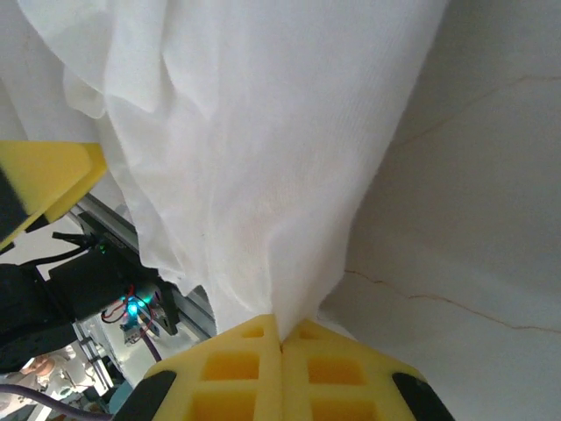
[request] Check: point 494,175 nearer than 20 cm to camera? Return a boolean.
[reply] True
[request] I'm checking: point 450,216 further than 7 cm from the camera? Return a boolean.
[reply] True
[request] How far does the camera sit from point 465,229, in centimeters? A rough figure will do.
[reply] 9
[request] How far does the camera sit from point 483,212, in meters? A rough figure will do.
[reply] 0.09
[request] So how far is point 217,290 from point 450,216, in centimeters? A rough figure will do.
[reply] 9
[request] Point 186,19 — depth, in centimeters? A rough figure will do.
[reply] 11
